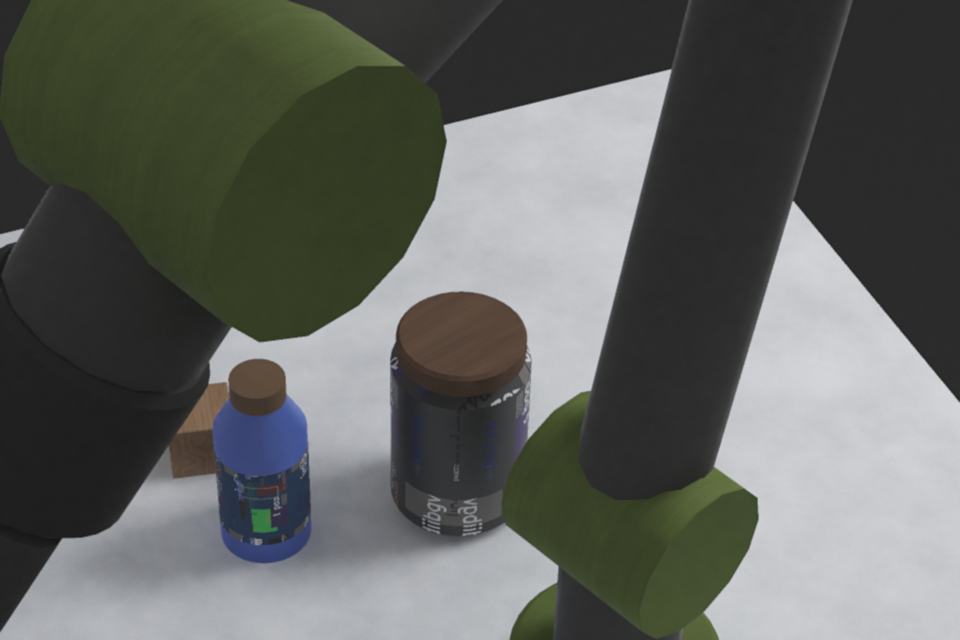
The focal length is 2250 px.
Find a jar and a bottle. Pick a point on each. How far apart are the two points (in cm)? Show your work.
Jar: at (457, 410), depth ≈ 117.3 cm
Bottle: at (262, 465), depth ≈ 117.7 cm
Difference across the image ≈ 10.6 cm
Depth difference = 117.7 - 117.3 = 0.4 cm
Distance = √(difference across the image² + depth difference²) = √(10.6² + 0.4²) = 10.6 cm
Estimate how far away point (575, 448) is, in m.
1.055
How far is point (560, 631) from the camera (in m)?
1.120
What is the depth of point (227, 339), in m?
1.360
